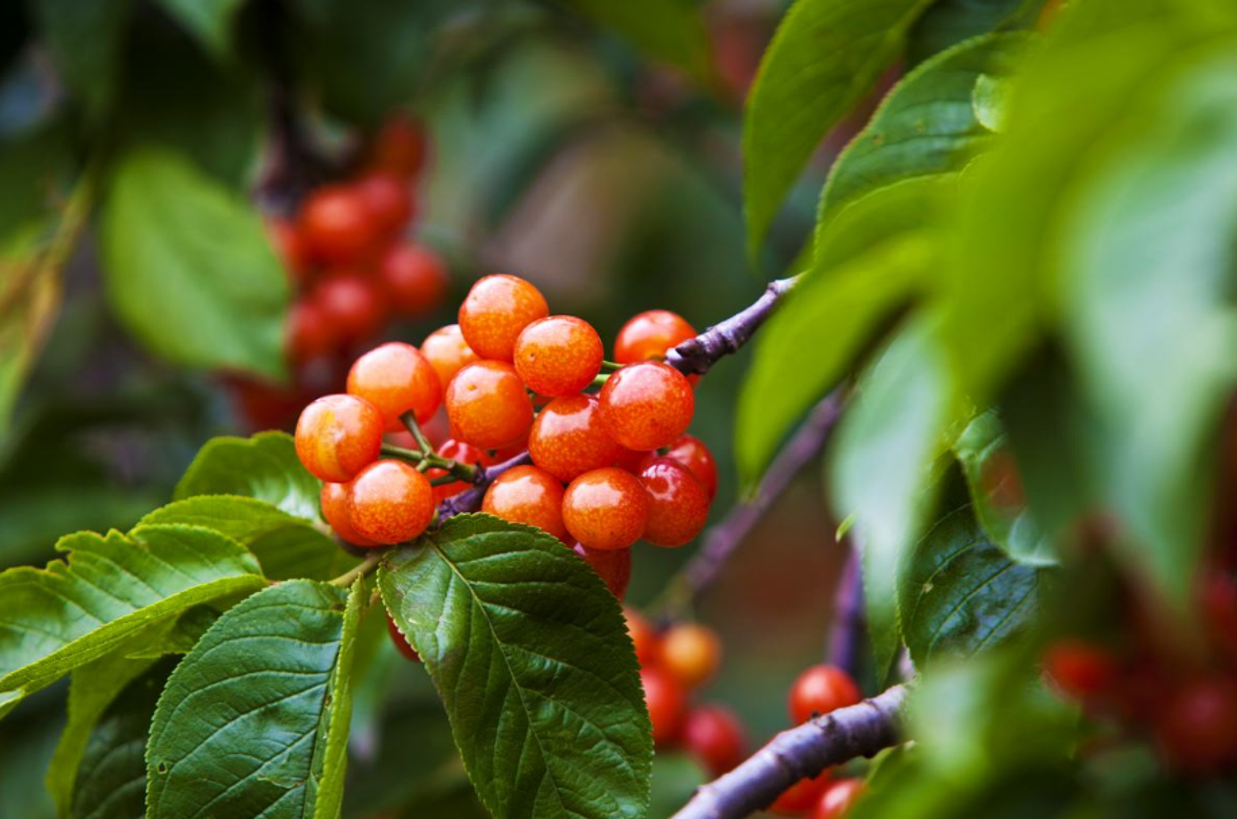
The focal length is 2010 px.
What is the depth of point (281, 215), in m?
0.507
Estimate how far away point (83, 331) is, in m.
0.558
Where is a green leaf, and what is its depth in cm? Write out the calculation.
Position in the image: (193, 268)
Edges: (120, 162), (272, 376)
Apparent span = √((272 - 120)² + (376 - 162)²) = 262 px
Physical span ≈ 5.9 cm
Depth = focal length · physical span / apparent span = 2010 · 5.9 / 262 = 45.3 cm
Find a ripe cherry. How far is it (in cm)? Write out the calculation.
Position in the image: (647, 406)
Edges: (601, 415), (693, 395)
Apparent span = √((693 - 601)² + (415 - 395)²) = 94 px
Physical span ≈ 1.3 cm
Depth = focal length · physical span / apparent span = 2010 · 1.3 / 94 = 27.8 cm
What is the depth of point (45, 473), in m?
0.476
